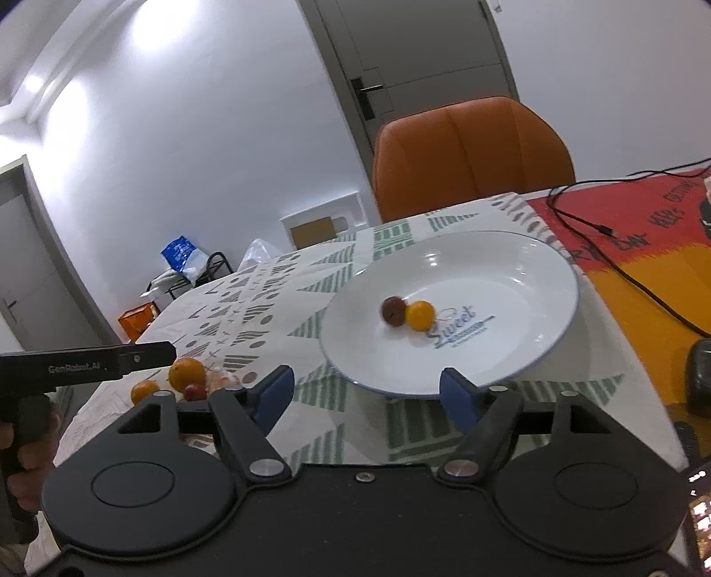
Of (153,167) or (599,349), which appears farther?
(153,167)

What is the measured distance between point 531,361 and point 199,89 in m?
1.984

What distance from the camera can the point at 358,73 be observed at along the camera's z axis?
135.9 cm

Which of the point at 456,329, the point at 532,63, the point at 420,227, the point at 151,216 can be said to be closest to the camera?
the point at 456,329

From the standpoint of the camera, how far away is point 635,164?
0.683 meters

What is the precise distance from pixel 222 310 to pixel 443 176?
542 millimetres

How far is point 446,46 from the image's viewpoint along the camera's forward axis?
1242 mm

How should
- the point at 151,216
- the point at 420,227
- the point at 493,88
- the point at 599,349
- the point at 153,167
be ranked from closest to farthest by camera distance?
the point at 599,349, the point at 420,227, the point at 493,88, the point at 153,167, the point at 151,216

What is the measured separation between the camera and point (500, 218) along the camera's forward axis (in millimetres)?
391

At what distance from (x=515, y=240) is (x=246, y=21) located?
1823mm

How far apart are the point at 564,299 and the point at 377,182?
54.5cm

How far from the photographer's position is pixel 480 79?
1.308m

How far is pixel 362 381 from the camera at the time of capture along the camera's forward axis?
203mm

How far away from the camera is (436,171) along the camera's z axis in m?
0.699

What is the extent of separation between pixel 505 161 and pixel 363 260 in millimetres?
491

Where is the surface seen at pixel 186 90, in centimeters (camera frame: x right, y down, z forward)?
(-101.0, -114.7, 141.1)

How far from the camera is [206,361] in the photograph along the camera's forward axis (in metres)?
0.343

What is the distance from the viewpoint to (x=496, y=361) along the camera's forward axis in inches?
8.32

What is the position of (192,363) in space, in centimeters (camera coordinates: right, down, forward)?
(-18.2, 7.4, 31.0)

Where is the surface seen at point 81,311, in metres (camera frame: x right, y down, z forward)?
(-2.376, 0.155, 2.009)

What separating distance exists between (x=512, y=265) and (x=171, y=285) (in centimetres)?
212.5

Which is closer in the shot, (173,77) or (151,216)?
(173,77)

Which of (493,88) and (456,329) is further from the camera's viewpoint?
(493,88)
